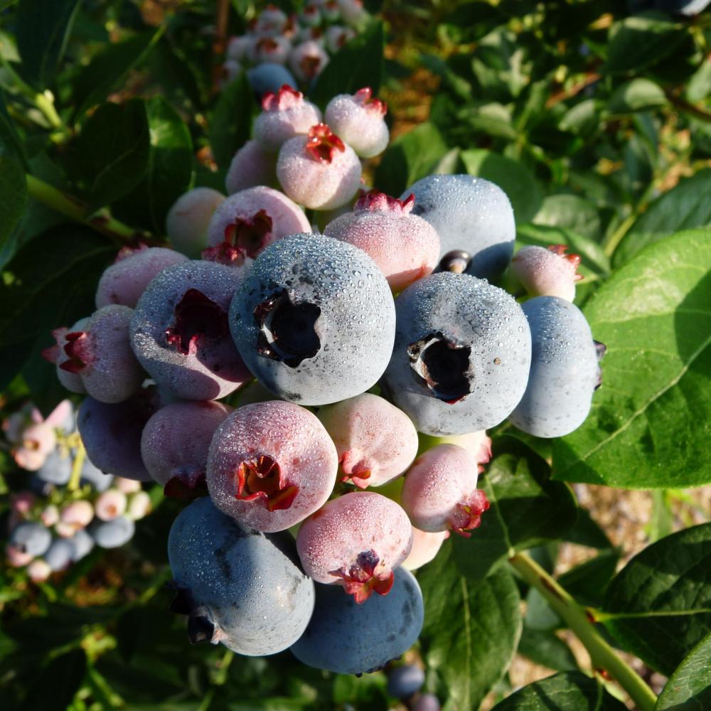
- the unripe pink blueberry at pixel x=271, y=466 - width: 0.013 meters
- the blueberry at pixel x=313, y=319 real width: 0.016 meters
- the blueberry calyx at pixel x=287, y=329 depth estimate: 0.091 meters
- sensor-to-unripe pink blueberry at pixel x=271, y=466 distance: 0.092 meters
